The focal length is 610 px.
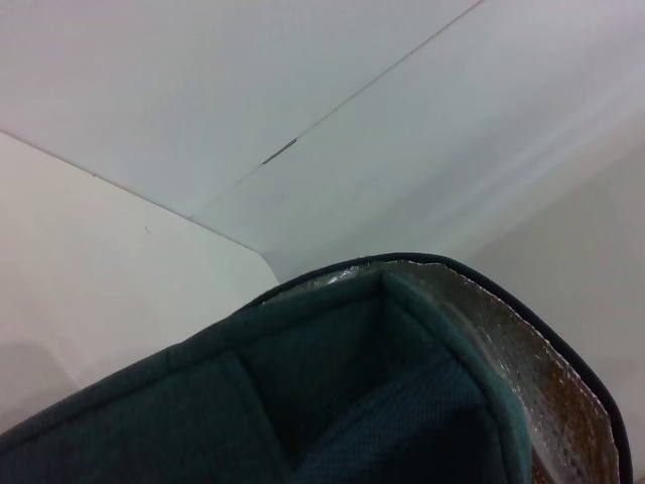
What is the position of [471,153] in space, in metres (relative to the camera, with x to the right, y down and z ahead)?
(0.236, -0.139, 0.939)

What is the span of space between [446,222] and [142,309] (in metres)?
0.851

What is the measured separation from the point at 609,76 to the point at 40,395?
3.176ft

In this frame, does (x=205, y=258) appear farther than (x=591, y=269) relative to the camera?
No

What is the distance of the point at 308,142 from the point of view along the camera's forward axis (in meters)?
0.643

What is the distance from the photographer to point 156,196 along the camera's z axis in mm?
578

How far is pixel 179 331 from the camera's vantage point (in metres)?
0.484

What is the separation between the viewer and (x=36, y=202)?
15.99 inches

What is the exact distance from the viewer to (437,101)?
0.725 m

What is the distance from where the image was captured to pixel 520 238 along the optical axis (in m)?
1.650

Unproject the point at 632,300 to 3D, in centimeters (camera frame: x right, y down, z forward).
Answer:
(80.7, 14.4, 158.5)

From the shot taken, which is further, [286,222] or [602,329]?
[602,329]

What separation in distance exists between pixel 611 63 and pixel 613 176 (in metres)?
0.772

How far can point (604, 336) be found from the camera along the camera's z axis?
1589 millimetres

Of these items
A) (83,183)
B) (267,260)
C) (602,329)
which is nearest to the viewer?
(83,183)

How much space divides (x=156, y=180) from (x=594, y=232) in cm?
137.3

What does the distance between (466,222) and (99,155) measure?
93.4 cm

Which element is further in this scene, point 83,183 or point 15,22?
point 83,183

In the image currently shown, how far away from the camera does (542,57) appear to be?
2.570 ft

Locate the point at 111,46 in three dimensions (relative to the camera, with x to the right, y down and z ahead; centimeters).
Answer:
(-13.3, -12.9, 40.2)

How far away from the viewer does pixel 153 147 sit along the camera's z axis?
1.684ft

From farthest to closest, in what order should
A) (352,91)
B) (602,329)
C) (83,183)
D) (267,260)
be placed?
(602,329)
(267,260)
(352,91)
(83,183)

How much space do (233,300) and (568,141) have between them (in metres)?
0.827
